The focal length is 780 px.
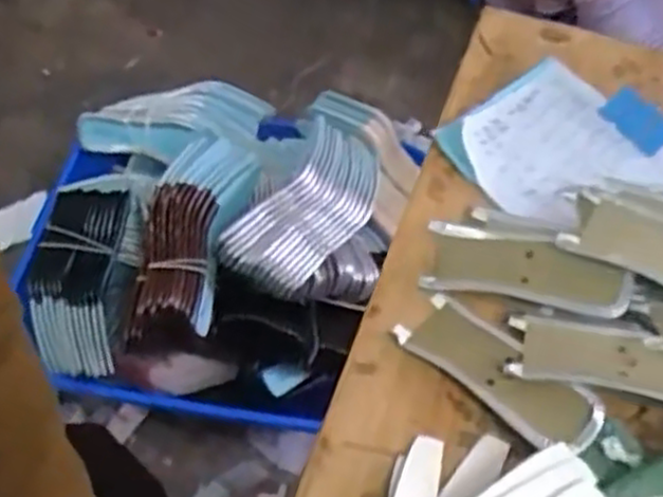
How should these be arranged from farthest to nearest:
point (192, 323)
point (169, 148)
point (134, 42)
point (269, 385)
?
point (134, 42) → point (169, 148) → point (269, 385) → point (192, 323)

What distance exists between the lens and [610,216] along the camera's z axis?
1.542ft

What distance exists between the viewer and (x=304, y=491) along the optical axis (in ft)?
1.348

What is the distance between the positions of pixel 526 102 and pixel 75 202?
641 mm

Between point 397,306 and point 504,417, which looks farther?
point 397,306

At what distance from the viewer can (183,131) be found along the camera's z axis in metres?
1.136

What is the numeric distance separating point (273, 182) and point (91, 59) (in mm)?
823

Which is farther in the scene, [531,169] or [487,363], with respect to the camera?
[531,169]

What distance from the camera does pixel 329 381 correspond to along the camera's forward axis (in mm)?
1036

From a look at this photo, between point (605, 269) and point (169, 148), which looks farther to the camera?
point (169, 148)

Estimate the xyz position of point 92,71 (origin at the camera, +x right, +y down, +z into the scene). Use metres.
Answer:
(-0.502, -0.372, 1.631)

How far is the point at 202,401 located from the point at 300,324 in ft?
0.540

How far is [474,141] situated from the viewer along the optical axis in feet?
1.786

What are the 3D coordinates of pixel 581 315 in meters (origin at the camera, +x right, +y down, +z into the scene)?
(0.143, 0.039, 0.458)

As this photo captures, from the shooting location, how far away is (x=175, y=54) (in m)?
1.656

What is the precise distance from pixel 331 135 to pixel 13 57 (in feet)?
3.091

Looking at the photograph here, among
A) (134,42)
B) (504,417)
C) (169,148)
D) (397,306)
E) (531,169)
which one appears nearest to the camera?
(504,417)

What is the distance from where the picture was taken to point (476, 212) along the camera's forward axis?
0.519 meters

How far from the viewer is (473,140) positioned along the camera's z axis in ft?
1.785

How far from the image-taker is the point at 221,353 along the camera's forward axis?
1007 millimetres

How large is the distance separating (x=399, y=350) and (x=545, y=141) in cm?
20.4

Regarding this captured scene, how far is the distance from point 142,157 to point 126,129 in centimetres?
5.3

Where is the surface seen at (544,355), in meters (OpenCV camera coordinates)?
(0.119, 0.060, 0.447)
